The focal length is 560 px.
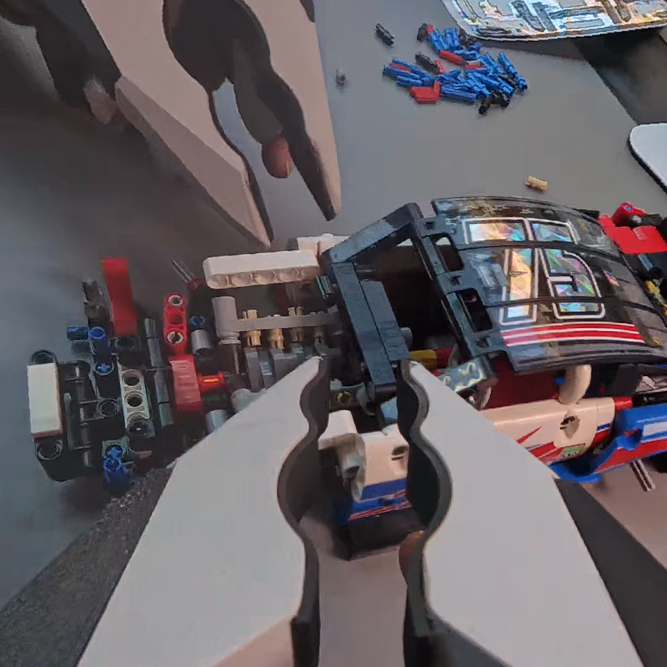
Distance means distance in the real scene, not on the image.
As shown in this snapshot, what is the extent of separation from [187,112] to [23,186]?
11.0cm

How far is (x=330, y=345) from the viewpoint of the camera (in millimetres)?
198

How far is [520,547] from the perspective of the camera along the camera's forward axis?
7.5 cm

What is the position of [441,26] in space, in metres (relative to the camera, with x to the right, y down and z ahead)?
(0.081, -0.217, 0.444)

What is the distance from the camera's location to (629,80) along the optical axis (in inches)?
18.33

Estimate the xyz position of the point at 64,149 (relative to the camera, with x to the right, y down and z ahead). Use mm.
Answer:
(-121, -79, 280)

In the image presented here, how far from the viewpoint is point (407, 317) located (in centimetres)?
20.4

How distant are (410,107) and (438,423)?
304 mm

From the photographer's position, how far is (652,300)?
222 mm

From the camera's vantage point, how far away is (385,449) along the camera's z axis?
0.160 meters

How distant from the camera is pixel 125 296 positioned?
202 mm

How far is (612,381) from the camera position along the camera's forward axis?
0.182 metres

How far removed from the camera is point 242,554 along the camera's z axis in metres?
0.076

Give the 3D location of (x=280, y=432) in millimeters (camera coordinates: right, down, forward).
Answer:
(-10, 20, 104)
